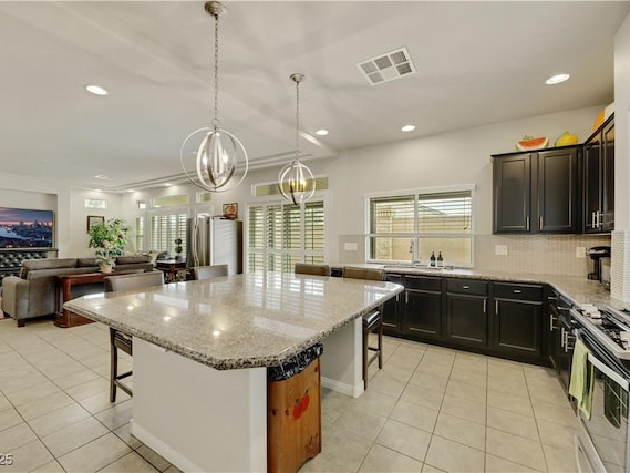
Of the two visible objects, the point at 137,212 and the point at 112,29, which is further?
the point at 137,212

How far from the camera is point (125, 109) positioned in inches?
128

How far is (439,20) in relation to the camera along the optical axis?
205 centimetres

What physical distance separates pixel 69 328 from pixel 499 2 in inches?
232

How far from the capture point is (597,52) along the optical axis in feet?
8.03

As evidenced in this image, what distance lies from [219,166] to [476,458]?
256 centimetres

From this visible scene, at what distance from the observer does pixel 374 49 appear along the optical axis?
2.34 m

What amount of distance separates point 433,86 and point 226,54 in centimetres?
195

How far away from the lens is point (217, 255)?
6.00 m

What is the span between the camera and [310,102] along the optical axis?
325cm

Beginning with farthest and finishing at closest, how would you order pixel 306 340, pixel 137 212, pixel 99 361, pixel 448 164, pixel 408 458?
pixel 137 212 > pixel 448 164 > pixel 99 361 > pixel 408 458 > pixel 306 340

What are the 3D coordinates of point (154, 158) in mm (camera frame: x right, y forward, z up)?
(-2946, 5351, 1415)

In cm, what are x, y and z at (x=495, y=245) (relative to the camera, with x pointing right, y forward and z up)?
(233, 396, -12)

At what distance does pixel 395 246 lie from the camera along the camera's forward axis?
15.4ft

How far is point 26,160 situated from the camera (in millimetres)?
5316

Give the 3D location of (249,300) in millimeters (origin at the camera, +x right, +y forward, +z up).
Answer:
(-444, 1992, -433)

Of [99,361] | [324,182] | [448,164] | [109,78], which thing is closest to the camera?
[109,78]

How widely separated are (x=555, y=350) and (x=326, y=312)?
2.59 m

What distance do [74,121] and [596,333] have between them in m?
5.21

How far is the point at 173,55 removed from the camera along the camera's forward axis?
2.34 meters

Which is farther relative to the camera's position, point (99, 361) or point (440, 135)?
point (440, 135)

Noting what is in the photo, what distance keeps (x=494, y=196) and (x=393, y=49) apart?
2326mm
